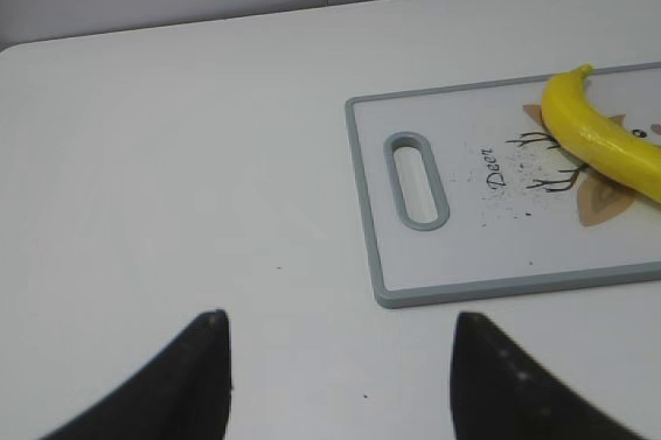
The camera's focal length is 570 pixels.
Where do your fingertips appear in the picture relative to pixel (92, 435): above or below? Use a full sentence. In the picture, the fingertips are above pixel (92, 435).
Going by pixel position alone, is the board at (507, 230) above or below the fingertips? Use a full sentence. In the shot, the board at (507, 230) is above the fingertips.
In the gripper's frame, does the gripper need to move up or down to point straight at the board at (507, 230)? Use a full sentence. For pointing at the board at (507, 230), the required vertical shift in the end effector's frame is down.
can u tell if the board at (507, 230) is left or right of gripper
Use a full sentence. To bring the tool in line with the board at (507, 230), nudge it right.
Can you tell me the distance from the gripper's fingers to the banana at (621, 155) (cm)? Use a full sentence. The distance from the fingertips to the banana at (621, 155) is 38 cm.
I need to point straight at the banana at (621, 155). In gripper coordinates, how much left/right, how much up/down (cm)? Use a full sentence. The in-plane displacement from the gripper axis to the banana at (621, 155) amounts to 21 cm right and 4 cm down.
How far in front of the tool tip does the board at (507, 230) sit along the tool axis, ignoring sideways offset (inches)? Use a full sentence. The approach-axis offset between the TCP and the board at (507, 230) is 11 in.
